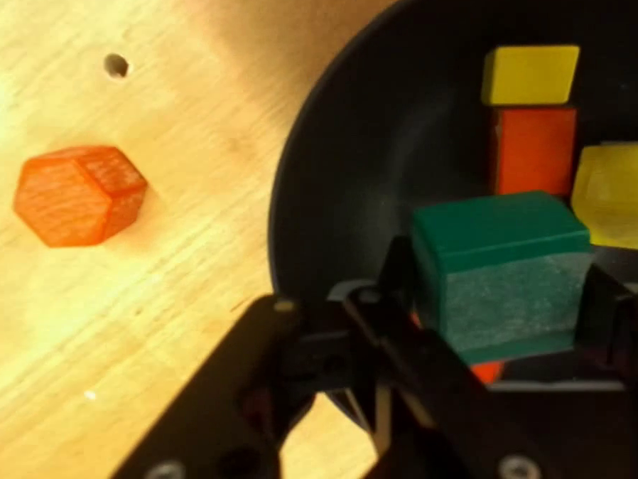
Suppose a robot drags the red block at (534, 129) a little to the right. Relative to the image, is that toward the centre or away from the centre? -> away from the centre
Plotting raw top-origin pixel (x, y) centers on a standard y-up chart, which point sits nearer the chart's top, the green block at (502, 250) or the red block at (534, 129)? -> the green block
